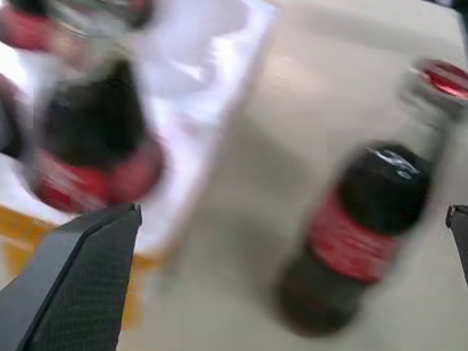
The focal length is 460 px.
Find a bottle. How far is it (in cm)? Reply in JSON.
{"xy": [374, 203], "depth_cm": 19.6}
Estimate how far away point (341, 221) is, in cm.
20.9
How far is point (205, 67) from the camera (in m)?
0.260
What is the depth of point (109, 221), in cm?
8.7
